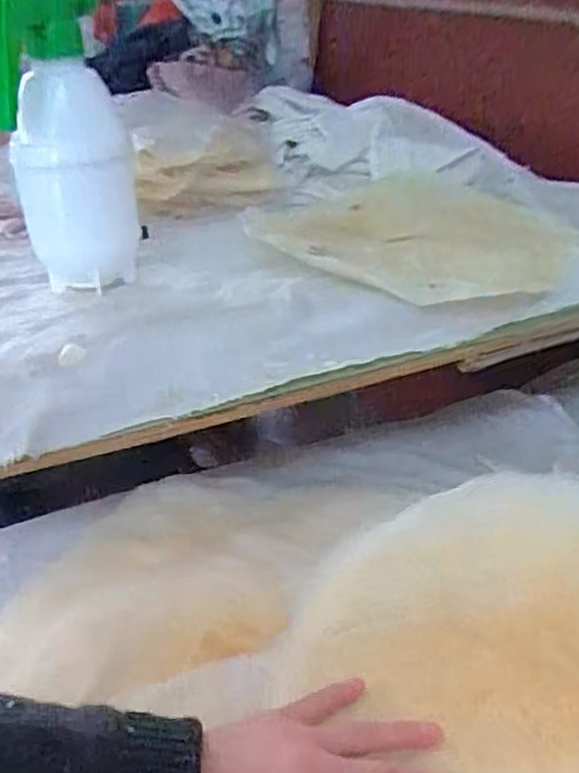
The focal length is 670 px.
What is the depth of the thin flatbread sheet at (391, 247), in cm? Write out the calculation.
Edge pixels: (283, 207), (544, 293)
Physical size ≈ 30.3 cm
Size in pixels = √((544 − 283)² + (293 − 207)²) = 275 px
Depth = focal length × physical size / size in pixels = 670 × 30.3 / 275 = 73.8 cm
